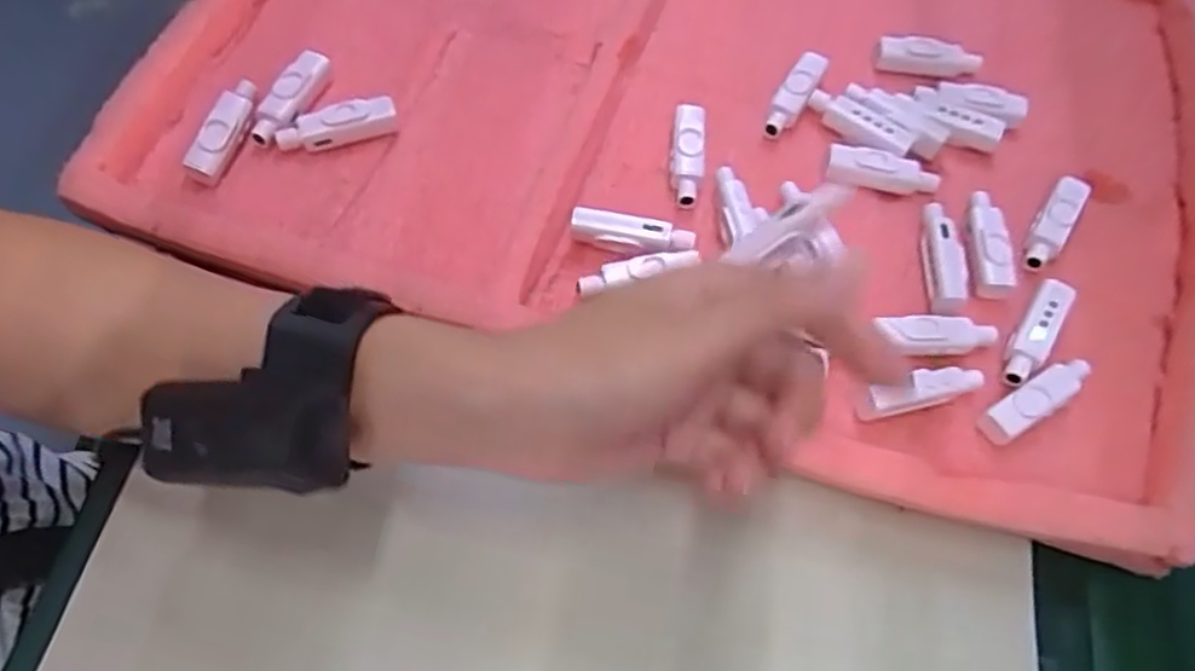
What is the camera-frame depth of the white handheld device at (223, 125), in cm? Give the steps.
Edges: (251, 82), (195, 178)
Physical size across the view ≈ 5.2 cm
Size in pixels = sqrt((251 - 195)^2 + (178 - 82)^2) = 111 px
Focal length ≈ 800 px
Distance = focal length * physical size / size in pixels = 800 * 5.2 / 111 = 37.5 cm
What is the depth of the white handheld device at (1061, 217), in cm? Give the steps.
Edges: (1079, 178), (1030, 269)
Physical size across the view ≈ 5.0 cm
Size in pixels = sqrt((1079 - 1030)^2 + (269 - 178)^2) = 103 px
Distance = focal length * physical size / size in pixels = 800 * 5.0 / 103 = 38.8 cm
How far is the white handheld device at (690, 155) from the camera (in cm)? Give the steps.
Edges: (687, 103), (687, 207)
Physical size across the view ≈ 5.1 cm
Size in pixels = 207 - 103 = 104 px
Distance = focal length * physical size / size in pixels = 800 * 5.1 / 104 = 39.2 cm
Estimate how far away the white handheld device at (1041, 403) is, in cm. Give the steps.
Edges: (985, 435), (1088, 364)
Physical size across the view ≈ 5.4 cm
Size in pixels = sqrt((1088 - 985)^2 + (435 - 364)^2) = 125 px
Distance = focal length * physical size / size in pixels = 800 * 5.4 / 125 = 34.6 cm
